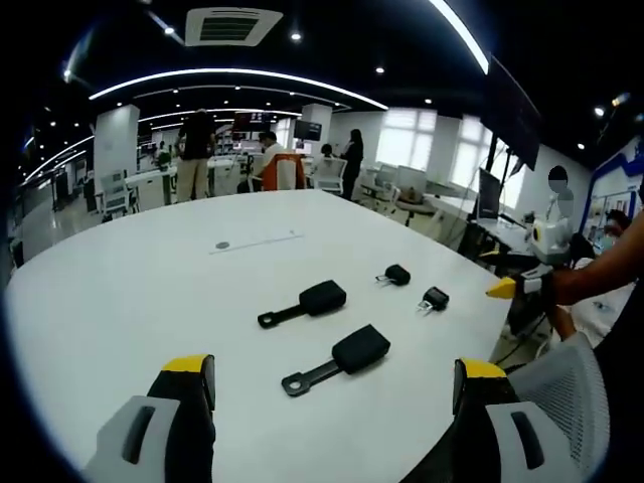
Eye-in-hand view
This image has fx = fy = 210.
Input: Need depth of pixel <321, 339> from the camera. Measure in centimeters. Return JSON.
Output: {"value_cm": 30.7}
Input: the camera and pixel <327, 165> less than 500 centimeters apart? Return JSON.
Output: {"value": true}
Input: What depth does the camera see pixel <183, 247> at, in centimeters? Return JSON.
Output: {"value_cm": 47.9}
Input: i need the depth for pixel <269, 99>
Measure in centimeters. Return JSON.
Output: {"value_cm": 496.7}
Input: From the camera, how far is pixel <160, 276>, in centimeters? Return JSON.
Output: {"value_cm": 35.8}
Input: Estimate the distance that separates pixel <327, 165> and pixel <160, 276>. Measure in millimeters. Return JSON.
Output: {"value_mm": 3282}
